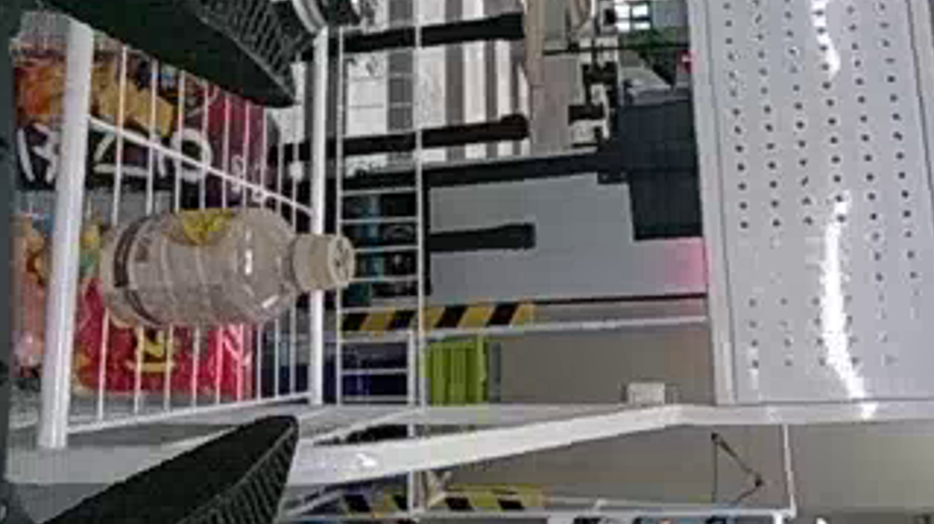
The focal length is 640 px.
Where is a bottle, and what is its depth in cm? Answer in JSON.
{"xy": [215, 267], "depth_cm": 32.0}
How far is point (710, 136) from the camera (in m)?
0.526
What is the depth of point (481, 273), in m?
2.297
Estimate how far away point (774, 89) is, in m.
0.523
